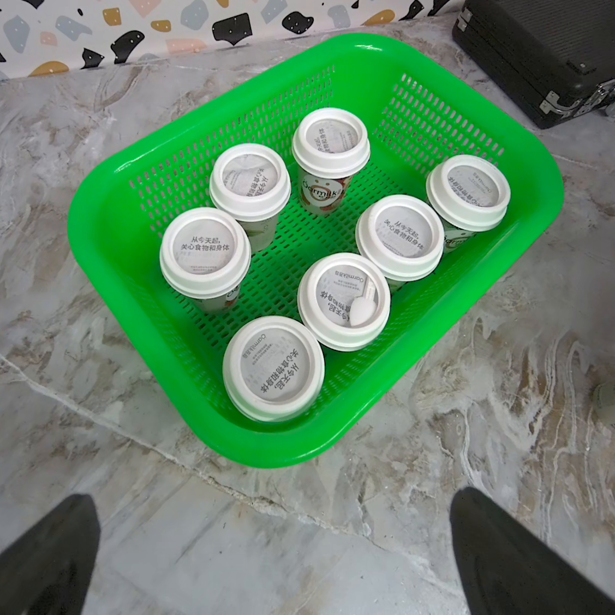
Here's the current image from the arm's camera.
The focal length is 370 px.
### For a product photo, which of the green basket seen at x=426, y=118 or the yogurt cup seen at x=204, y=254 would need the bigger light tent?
the green basket

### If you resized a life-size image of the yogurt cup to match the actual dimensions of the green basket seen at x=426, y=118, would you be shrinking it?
no

